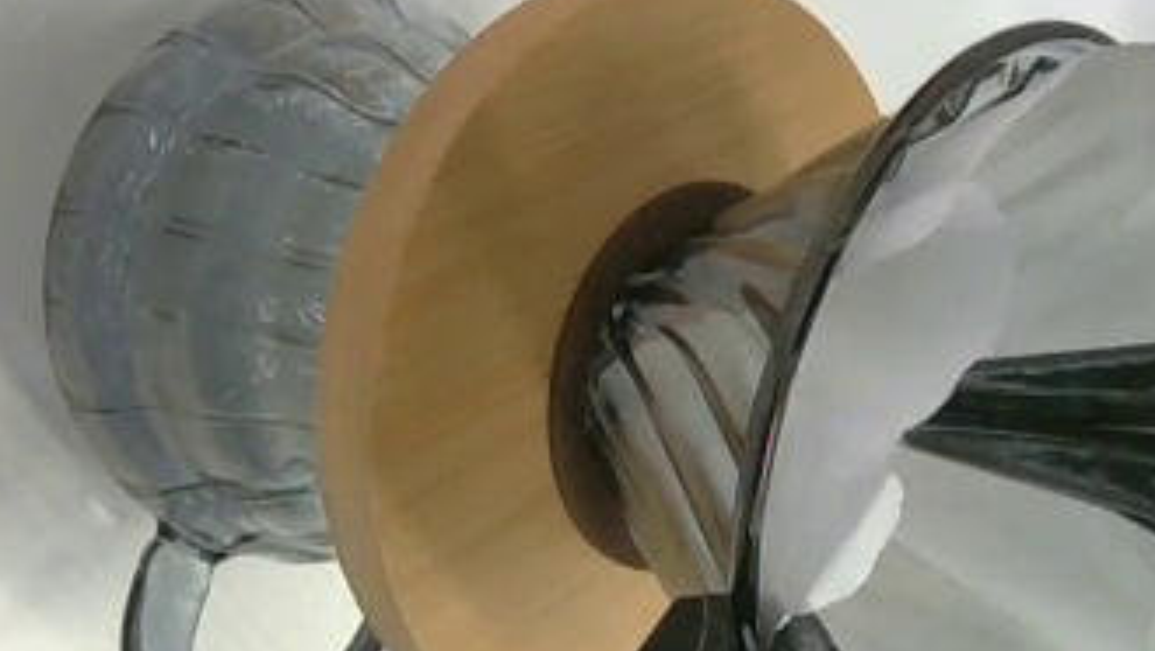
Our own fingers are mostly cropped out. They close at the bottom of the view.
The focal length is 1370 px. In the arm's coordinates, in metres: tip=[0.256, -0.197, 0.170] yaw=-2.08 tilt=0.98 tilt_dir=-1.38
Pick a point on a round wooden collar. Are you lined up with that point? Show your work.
Round wooden collar: at (628, 85)
Going straight down, the gripper lands at: (456, 532)
Offset right in the image ~ 0.031 m
Offset up in the image ~ 0.056 m
Image right, in the arm's axes = (cos(yaw), sin(yaw)) = (cos(-2.08), sin(-2.08)) = (-0.487, -0.873)
Image up, in the arm's axes = (-sin(yaw), cos(yaw)) = (0.873, -0.487)
Move = offset right * image right + offset up * image up = 0.031 * (-0.487, -0.873) + 0.056 * (0.873, -0.487) = (0.034, -0.054) m
Target = tip + move = (0.256, -0.197) + (0.034, -0.054) = (0.290, -0.251) m
Distance to move = sqrt(0.034**2 + (-0.054)**2) = 0.064 m
Lined up (within 0.02 m)? 0.064 >= 0.02, so no
